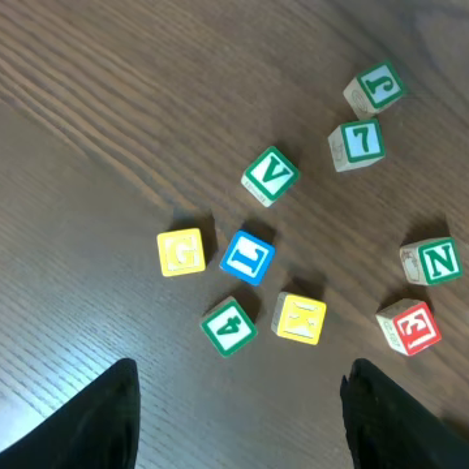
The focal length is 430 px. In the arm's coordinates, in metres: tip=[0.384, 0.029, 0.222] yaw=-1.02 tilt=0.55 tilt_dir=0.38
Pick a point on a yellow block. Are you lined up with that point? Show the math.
Yellow block: at (179, 242)
Going straight down, the gripper lands at: (206, 305)
Gap right in the picture ≈ -0.021 m
Gap up in the picture ≈ 0.044 m
Picture right, in the arm's axes = (cos(yaw), sin(yaw)) = (cos(-1.02), sin(-1.02)) = (0.523, -0.852)
Picture up, in the arm's axes = (-sin(yaw), cos(yaw)) = (0.852, 0.523)
Move = gap right × picture right + gap up × picture up = -0.021 × (0.523, -0.852) + 0.044 × (0.852, 0.523) = (0.027, 0.041) m
Goal = tip + move = (0.384, 0.029) + (0.027, 0.041) = (0.411, 0.070) m
Length of the move = √(0.027² + 0.041²) = 0.049 m
Lined up (within 0.02 m)? 0.049 ≥ 0.02, so no
